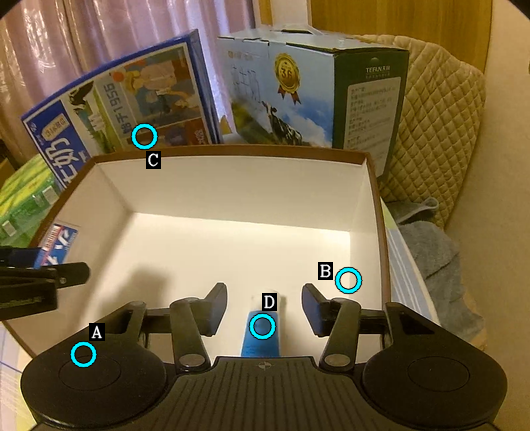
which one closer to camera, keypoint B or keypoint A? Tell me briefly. Keypoint A is in front.
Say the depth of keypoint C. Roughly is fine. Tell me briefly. Approximately 283 millimetres.
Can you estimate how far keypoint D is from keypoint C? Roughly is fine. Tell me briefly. They're about 271 millimetres apart.
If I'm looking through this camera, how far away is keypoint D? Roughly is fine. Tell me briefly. About 204 millimetres from the camera.
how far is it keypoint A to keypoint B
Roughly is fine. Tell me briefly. Approximately 251 millimetres.
